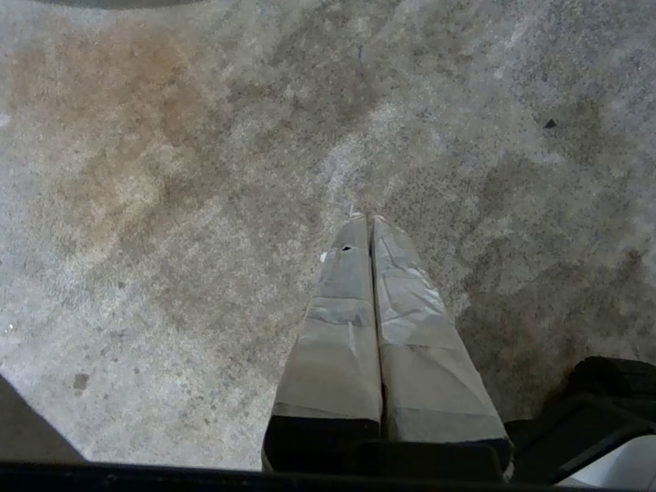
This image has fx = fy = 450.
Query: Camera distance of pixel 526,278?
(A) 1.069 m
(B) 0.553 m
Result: (B) 0.553 m
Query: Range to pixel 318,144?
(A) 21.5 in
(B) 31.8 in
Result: (A) 21.5 in
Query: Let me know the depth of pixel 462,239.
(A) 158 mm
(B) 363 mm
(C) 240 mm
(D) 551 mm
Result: (D) 551 mm
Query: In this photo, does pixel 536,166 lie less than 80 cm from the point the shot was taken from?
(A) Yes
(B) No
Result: (A) Yes
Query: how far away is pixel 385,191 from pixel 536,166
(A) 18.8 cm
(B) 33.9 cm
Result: (A) 18.8 cm
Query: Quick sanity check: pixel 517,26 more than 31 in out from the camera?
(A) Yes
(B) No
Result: (B) No
